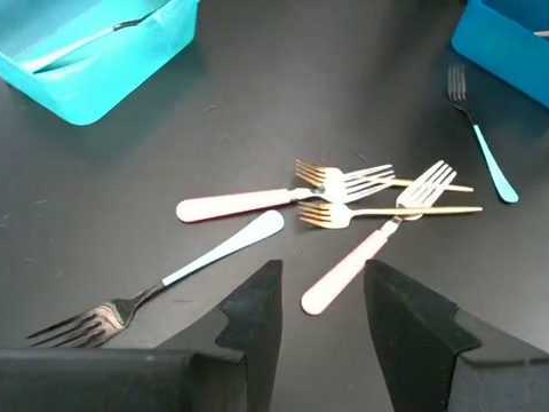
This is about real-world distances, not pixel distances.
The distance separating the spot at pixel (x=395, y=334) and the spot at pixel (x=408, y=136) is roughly thirteen inches.
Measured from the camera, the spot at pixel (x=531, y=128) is sixteen inches away.
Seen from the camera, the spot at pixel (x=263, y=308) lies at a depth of three inches.
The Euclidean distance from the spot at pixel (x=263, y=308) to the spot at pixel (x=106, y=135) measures thirteen inches.
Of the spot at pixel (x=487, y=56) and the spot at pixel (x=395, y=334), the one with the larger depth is the spot at pixel (x=487, y=56).
